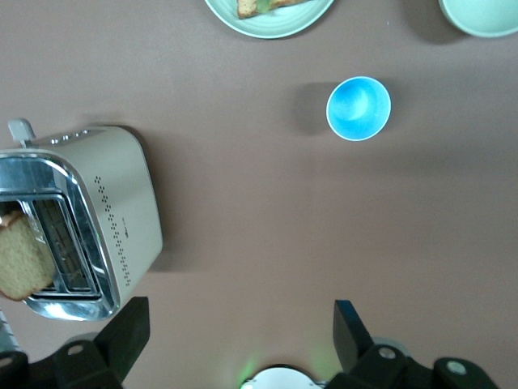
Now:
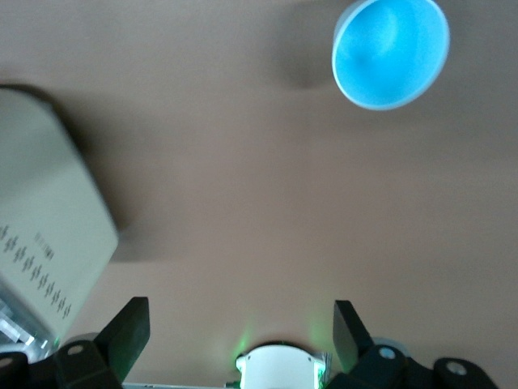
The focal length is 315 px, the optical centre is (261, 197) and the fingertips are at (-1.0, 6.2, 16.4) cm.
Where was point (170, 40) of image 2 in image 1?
[226, 102]
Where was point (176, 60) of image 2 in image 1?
[228, 114]
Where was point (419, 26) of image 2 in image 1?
[377, 97]
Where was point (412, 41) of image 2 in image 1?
[375, 106]
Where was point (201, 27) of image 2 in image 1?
[246, 95]
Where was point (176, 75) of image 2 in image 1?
[226, 124]
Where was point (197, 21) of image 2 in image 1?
[244, 91]
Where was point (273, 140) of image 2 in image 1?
[287, 172]
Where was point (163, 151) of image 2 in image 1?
[209, 178]
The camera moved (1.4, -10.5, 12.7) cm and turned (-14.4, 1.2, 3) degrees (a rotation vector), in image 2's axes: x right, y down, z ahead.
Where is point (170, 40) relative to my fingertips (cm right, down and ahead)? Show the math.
Same point in image 1: (226, 102)
Lens distortion: small
With the camera's turn undone = (226, 102) rotated by (14.4, -1.2, -3) degrees = (207, 8)
Parallax in x = 207 − 170 = 37 px
Pixels from centre = 207 − 261 = -54 px
Depth = (focal length × move right − pixels from centre × move ahead) ÷ parallax = (315 × 1.4 − (-54) × 12.7) ÷ 37 = (441 − (-685.8)) ÷ 37 = 1126.8 ÷ 37 = 30.5 cm
Right of the camera ≈ -8.9 cm
Down from the camera ≈ -15.4 cm
From the fingertips = (right, down, depth) − fingertips = (-8.9, -15.4, 30.5) − (-1.0, 6.2, 16.4) = (-7.9, -21.6, 14.1) cm
Between the fingers? no
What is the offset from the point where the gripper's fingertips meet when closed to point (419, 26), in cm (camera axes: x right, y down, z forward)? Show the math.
Same point in image 1: (377, 97)
Lens distortion: small
With the camera's turn undone = (377, 97) rotated by (14.4, -1.2, -3) degrees = (375, -6)
Parallax in x = 375 − 419 = -44 px
Pixels from centre = 375 − 261 = 114 px
Depth = (focal length × move right − pixels from centre × move ahead) ÷ parallax = (315 × 1.4 − 114 × 12.7) ÷ (-44) = (441 − 1447.8) ÷ (-44) = -1006.8 ÷ (-44) = 22.9 cm
Right of the camera ≈ 11.6 cm
Down from the camera ≈ -12.6 cm
From the fingertips = (right, down, depth) − fingertips = (11.6, -12.6, 22.9) − (-1.0, 6.2, 16.4) = (12.6, -18.8, 6.5) cm
Between the fingers? no
